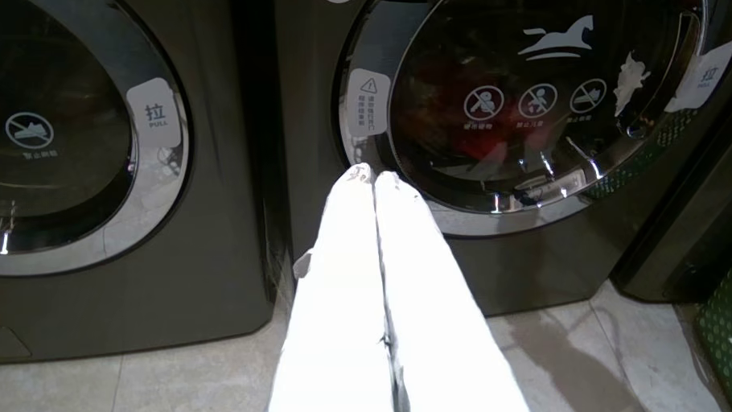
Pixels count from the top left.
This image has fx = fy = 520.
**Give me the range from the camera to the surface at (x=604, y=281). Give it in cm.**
114.0 centimetres

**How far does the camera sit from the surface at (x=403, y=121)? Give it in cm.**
73.0 centimetres

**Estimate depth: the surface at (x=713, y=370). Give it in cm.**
108.3 centimetres

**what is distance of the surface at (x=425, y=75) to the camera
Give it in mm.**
682 millimetres

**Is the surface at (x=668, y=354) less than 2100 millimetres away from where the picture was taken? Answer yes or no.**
yes

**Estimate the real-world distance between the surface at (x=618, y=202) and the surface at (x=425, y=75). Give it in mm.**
470 millimetres

